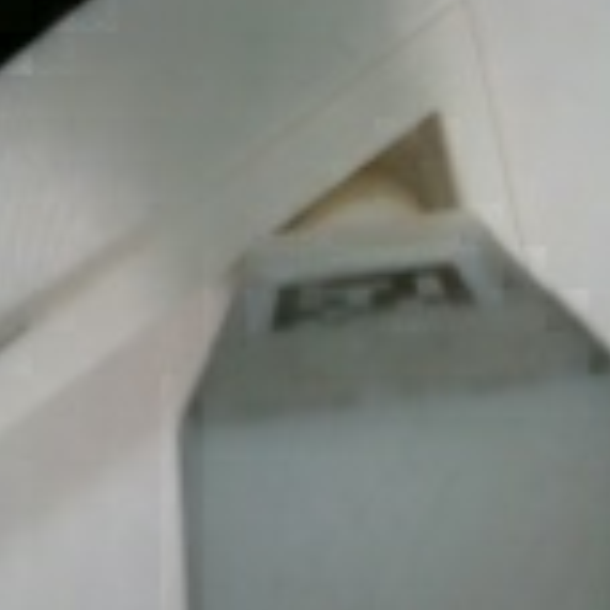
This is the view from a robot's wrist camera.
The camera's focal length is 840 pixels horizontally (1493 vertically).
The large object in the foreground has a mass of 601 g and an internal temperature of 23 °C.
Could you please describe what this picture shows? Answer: A blurry close-up shows a grey object with a tapered top and a dark-patterned patch, in front of pale surfaces with a roughly triangular brownish gap.
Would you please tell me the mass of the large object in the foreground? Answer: The large object in the foreground has a mass of 601 g.
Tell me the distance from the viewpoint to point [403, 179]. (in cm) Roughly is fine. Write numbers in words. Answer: Twelve centimetres
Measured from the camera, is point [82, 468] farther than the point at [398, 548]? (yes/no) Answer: Yes
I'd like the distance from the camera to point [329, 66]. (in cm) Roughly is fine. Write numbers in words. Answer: Twelve centimetres
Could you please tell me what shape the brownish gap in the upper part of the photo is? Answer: Roughly triangular
